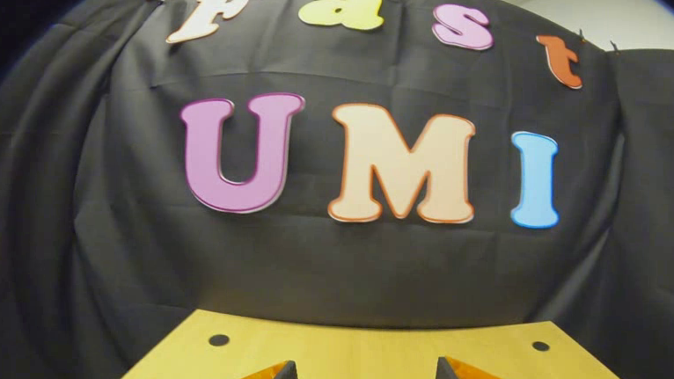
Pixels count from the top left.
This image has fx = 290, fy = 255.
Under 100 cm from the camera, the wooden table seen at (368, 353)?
Yes.
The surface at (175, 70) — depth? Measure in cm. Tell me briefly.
The depth of the surface at (175, 70) is 61.0 cm.
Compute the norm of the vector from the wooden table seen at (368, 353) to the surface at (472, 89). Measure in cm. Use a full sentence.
The distance of the wooden table seen at (368, 353) from the surface at (472, 89) is about 74.5 cm.
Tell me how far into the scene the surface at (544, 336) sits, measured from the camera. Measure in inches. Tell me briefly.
The depth of the surface at (544, 336) is 19.1 in.
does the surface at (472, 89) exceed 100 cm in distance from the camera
No.
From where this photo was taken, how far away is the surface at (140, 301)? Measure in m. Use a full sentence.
In camera coordinates, the surface at (140, 301) has a depth of 0.640 m.
